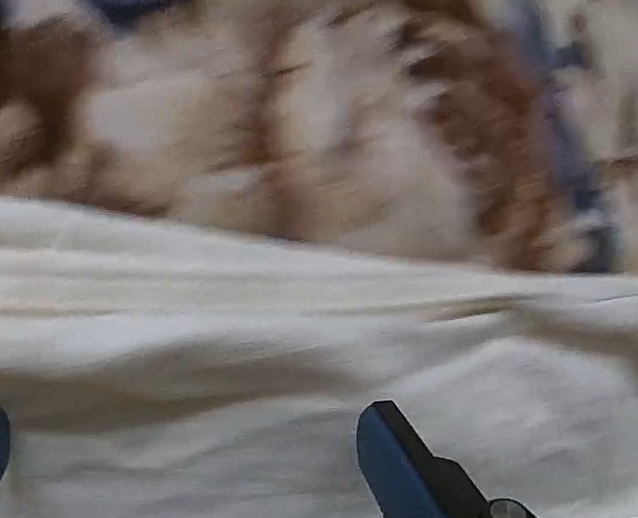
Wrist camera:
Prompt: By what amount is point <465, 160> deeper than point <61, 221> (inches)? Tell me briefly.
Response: It's 2.3 inches farther away.

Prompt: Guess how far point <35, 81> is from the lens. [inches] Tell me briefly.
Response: 4.9 inches from the camera.

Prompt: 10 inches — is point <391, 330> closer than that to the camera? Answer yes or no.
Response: yes

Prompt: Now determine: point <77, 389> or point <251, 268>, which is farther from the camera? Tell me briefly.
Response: It would be point <251, 268>.

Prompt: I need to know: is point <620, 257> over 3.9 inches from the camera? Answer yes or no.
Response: yes

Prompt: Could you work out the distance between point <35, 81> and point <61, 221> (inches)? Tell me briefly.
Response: ~1.7 inches

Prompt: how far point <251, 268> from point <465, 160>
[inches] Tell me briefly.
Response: approx 3.6 inches

